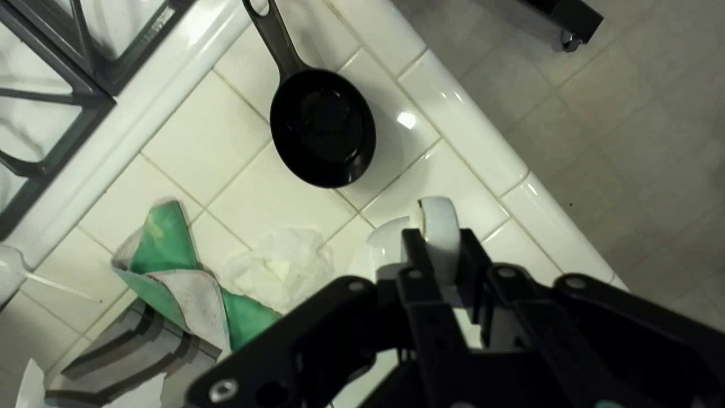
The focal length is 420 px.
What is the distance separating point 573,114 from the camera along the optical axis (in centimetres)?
132.2

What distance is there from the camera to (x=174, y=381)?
0.395m

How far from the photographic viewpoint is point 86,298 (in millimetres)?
464

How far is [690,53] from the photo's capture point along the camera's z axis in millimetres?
1260

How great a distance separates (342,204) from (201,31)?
0.205 m

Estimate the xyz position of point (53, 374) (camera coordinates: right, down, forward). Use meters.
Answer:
(-0.373, 0.200, 0.498)

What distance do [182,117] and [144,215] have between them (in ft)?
0.374

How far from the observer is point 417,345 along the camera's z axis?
0.294ft

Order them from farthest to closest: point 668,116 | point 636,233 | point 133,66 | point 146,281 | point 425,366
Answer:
point 636,233, point 668,116, point 146,281, point 133,66, point 425,366

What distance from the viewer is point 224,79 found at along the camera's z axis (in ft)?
1.264

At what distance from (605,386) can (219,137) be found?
0.390 meters

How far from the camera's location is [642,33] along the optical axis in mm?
1246

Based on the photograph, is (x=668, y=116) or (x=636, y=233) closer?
(x=668, y=116)

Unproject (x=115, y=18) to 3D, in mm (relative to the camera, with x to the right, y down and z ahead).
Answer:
(-237, -179, 394)

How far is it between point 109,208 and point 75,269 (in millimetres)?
87

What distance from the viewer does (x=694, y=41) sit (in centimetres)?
124.8

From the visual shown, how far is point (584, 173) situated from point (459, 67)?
21.67 inches

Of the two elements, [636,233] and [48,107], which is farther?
[636,233]

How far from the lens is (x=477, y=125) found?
1.287ft

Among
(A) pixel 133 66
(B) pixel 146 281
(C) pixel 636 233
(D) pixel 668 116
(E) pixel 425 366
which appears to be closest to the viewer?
(E) pixel 425 366

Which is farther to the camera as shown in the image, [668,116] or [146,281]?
[668,116]

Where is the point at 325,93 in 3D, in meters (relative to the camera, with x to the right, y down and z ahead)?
(-0.037, -0.104, 0.382)

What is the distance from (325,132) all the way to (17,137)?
322mm
